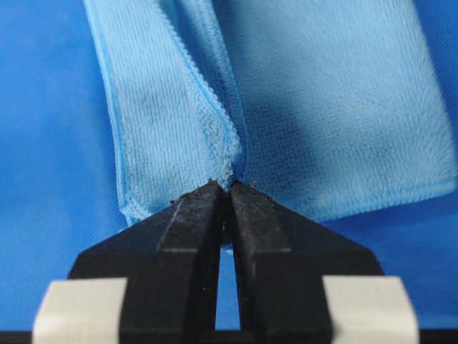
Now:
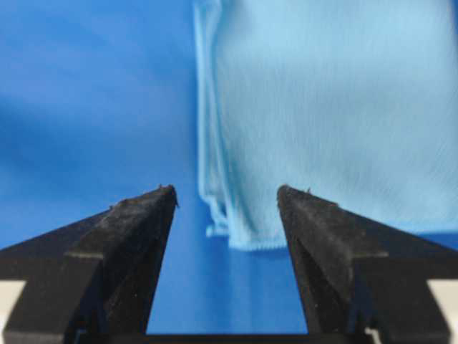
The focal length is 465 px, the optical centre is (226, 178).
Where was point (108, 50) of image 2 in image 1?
out of view
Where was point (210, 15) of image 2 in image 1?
out of view
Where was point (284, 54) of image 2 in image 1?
out of view
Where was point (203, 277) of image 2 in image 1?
hidden
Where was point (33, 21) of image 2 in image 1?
out of view
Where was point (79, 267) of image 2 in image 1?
on the gripper
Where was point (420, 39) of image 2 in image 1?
out of view
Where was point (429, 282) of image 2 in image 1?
on the gripper
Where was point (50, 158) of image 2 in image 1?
out of view
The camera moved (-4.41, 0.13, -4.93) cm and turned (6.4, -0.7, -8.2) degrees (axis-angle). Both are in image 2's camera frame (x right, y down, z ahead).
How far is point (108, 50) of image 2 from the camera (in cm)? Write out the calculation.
Match in image 1: out of view, so can't triangulate
Depth by eye ≈ 30.4 cm
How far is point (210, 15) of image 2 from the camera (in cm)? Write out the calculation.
Match in image 1: out of view, so can't triangulate
Depth by eye ≈ 28.6 cm
